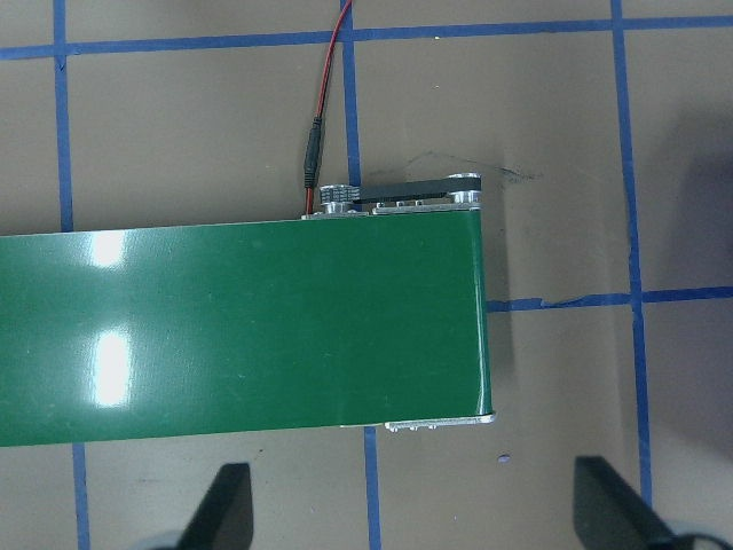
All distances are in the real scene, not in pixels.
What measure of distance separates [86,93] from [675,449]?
0.59 m

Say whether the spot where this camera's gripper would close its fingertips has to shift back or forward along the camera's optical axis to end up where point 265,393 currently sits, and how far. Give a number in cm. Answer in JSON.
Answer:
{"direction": "forward", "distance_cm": 22.1}

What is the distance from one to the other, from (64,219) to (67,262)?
0.08 metres

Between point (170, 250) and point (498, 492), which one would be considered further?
point (498, 492)

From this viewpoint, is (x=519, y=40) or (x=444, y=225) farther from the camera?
(x=519, y=40)

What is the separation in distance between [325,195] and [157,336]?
0.16 m

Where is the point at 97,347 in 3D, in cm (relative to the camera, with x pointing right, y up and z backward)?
(-19.7, -5.4, -37.8)

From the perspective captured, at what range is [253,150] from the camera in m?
0.45

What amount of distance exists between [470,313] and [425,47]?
0.23m

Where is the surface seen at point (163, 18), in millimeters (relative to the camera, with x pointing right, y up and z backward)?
(-177, 213, -445)

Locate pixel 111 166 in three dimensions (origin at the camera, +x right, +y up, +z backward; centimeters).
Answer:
(-21.9, 8.8, -44.3)

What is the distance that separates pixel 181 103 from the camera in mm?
445

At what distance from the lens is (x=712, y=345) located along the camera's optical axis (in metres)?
0.46

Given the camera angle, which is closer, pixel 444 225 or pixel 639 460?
pixel 444 225

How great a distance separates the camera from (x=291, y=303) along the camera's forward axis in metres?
0.38

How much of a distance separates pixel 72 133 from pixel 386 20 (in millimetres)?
281

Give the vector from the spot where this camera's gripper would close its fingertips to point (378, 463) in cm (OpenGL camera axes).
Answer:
(-0.6, -10.3, -29.1)

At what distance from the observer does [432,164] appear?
1.488ft

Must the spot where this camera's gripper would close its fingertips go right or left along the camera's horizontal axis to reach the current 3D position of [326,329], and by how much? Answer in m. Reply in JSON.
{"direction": "left", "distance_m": 0.044}

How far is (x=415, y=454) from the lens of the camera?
1.483 feet

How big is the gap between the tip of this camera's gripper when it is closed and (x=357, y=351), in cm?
22.5

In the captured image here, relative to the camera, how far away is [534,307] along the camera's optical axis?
457 mm

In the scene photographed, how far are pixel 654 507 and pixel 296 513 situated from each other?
0.31 m

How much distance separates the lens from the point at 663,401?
0.46 m

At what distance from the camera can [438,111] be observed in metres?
0.45
